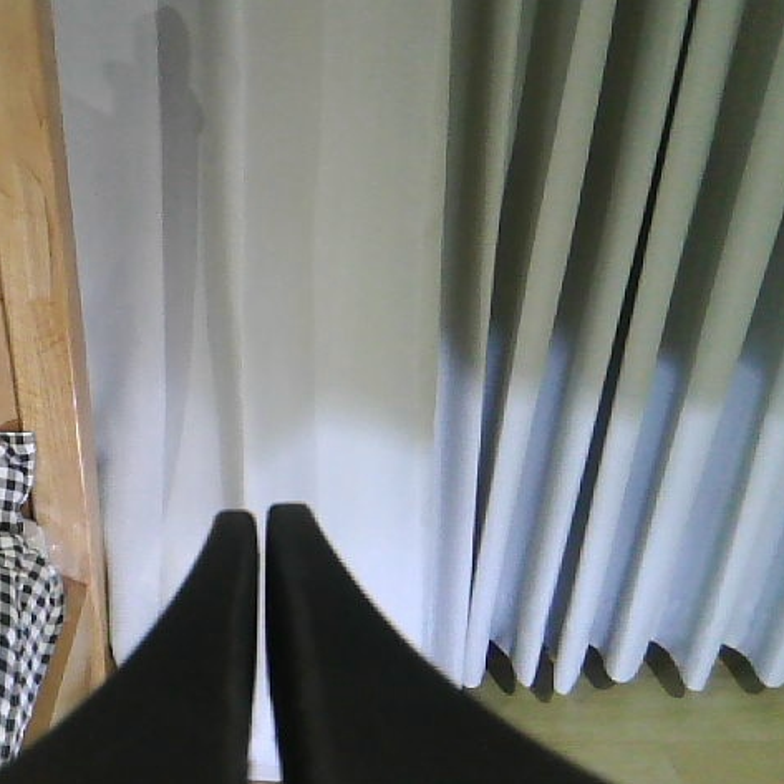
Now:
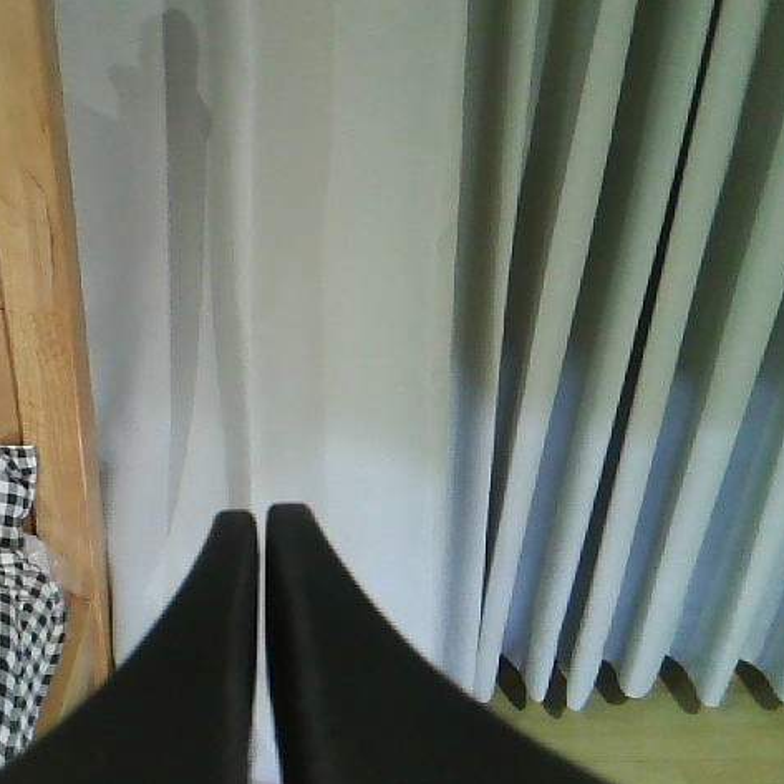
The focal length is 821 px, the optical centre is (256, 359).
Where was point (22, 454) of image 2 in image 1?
[20, 441]
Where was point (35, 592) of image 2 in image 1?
[34, 574]
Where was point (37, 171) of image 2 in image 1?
[34, 164]
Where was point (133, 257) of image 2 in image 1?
[128, 249]
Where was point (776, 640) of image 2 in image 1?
[759, 625]
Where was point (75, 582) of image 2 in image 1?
[72, 567]
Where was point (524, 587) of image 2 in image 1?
[512, 573]
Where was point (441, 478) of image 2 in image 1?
[429, 464]
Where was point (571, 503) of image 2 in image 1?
[557, 489]
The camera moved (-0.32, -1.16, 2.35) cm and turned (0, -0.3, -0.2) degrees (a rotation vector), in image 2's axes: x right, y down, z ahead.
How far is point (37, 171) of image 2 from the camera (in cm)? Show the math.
Same point in image 1: (34, 164)
Lens distortion: small
With the camera's turn undone = (34, 164) rotated by (0, 0.3, 0.2) degrees = (39, 164)
Disparity in y = 164 − 171 = -7 px, too small to triangulate
Depth ≈ 73.0 cm
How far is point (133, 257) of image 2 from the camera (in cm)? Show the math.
Same point in image 1: (128, 249)
Lens distortion: small
With the camera's turn undone = (128, 249) rotated by (0, 0.3, 0.2) degrees = (133, 249)
Disparity in y = 249 − 257 = -8 px, too small to triangulate
Depth ≈ 90.0 cm
